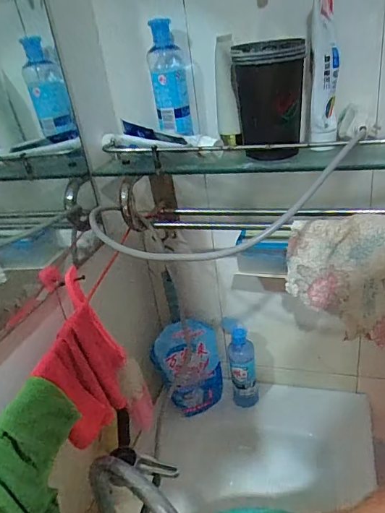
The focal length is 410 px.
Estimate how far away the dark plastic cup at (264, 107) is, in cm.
50.6
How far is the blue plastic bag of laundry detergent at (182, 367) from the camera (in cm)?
77.0
